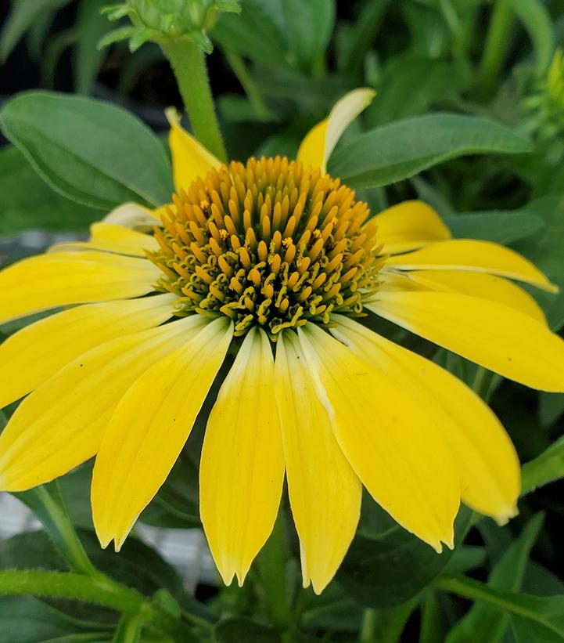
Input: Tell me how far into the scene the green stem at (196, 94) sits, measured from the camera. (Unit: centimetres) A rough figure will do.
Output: 21 cm
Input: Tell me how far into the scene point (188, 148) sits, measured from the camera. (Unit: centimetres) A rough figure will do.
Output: 23 cm
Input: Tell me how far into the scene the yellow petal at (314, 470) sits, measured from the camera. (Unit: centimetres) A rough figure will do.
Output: 17 cm
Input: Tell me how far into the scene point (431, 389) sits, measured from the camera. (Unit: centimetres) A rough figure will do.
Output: 18 cm
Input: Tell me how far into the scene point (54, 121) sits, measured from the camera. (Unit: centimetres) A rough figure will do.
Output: 23 cm
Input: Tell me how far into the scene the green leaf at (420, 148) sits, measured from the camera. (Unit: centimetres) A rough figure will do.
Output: 22 cm
